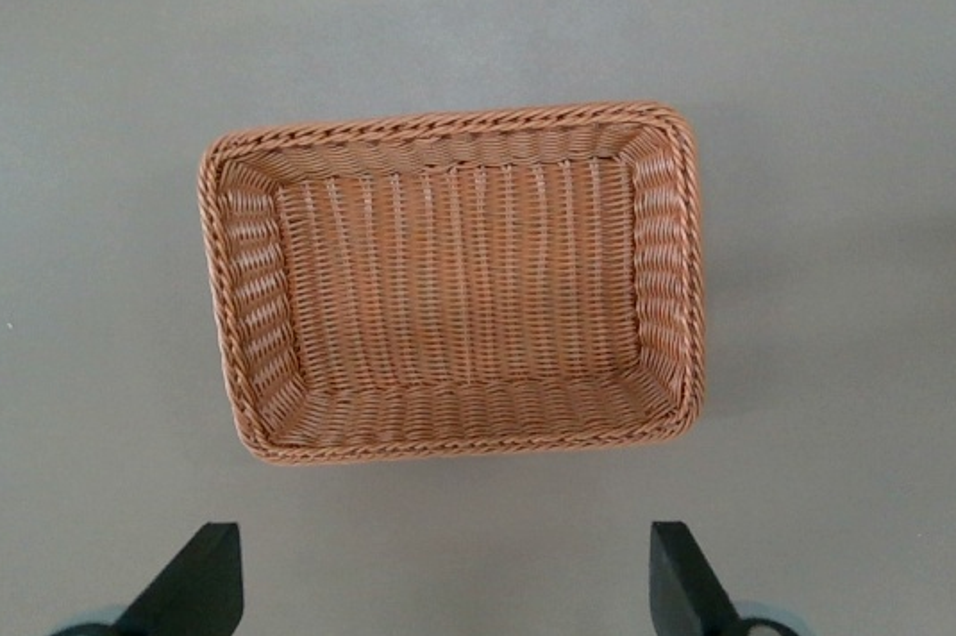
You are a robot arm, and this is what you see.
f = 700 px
What's the camera depth reading for the brown basket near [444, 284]?
1: 54.2 centimeters
2: 31.8 centimeters
Answer: 1
Sideways distance, fingertips to the brown basket?
1: 2.7 centimeters left
2: 2.7 centimeters right
Answer: 1
